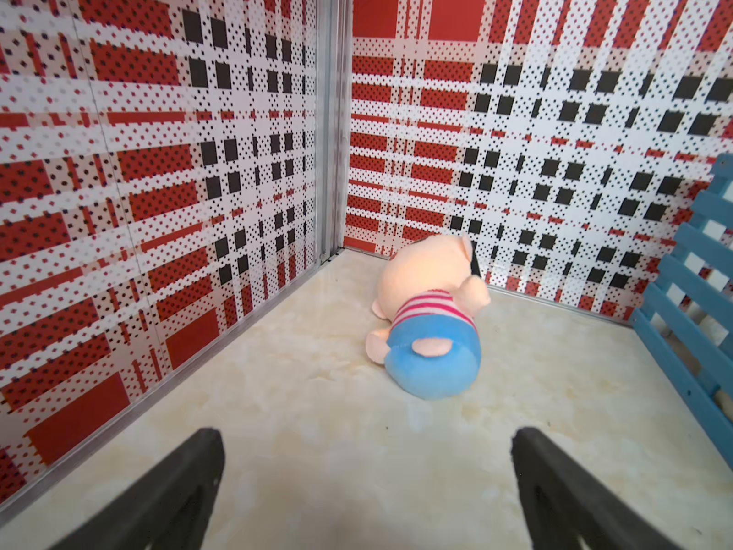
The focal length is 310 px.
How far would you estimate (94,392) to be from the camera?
0.272 m

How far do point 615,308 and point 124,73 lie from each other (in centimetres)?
65.5

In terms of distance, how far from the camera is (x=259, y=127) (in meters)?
0.383

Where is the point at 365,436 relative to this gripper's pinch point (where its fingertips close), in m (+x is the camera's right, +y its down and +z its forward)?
(0.000, 0.074, 0.158)

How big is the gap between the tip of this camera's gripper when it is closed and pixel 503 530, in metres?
0.180

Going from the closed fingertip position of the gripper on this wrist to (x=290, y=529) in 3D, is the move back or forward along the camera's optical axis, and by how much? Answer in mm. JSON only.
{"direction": "forward", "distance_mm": 100}

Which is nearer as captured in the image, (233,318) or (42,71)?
(42,71)

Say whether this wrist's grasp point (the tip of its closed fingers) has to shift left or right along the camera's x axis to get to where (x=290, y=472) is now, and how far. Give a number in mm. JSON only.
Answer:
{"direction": "left", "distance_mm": 54}

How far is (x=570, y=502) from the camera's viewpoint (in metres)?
0.071

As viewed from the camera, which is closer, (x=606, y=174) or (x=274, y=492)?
(x=274, y=492)

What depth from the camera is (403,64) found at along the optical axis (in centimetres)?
46.1

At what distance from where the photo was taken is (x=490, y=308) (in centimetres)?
43.4

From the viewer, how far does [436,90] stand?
45.7cm

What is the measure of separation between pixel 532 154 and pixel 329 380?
15.84 inches

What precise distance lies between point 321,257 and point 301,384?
12.95 inches

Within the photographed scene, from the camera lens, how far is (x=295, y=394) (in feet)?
0.929

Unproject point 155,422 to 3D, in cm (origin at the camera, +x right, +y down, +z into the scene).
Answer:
(-17.1, 11.2, 24.8)

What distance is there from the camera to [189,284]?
34.2cm

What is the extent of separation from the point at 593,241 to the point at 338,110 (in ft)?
1.422

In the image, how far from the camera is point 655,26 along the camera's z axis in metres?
0.346

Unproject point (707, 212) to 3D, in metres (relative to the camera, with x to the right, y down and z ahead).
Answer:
(0.371, -0.063, 0.340)

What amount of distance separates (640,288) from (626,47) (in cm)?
30.5

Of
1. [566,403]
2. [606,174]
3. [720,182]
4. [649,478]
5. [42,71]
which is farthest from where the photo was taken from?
[606,174]

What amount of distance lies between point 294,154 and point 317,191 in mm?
91

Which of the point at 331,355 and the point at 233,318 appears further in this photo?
the point at 233,318

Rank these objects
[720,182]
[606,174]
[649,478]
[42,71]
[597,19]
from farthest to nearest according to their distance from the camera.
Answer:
[606,174]
[597,19]
[720,182]
[649,478]
[42,71]

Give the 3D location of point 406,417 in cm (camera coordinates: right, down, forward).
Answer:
(3.5, 11.7, 27.2)
